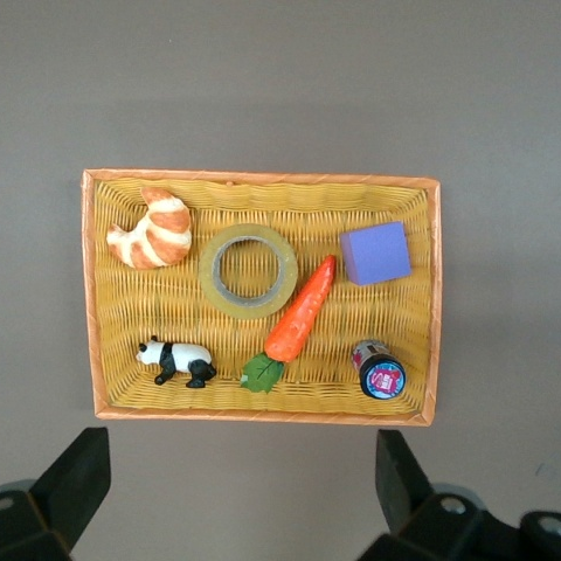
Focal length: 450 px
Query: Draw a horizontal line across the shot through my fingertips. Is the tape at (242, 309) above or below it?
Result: Above
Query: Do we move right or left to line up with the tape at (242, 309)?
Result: Left
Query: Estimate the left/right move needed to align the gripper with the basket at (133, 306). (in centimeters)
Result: Left: 16.2cm
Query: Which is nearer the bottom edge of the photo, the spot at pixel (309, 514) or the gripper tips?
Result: The spot at pixel (309, 514)
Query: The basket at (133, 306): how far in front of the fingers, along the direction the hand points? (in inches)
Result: Roughly 15.8in
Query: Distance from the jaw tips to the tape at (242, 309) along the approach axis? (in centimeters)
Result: Roughly 36.0cm
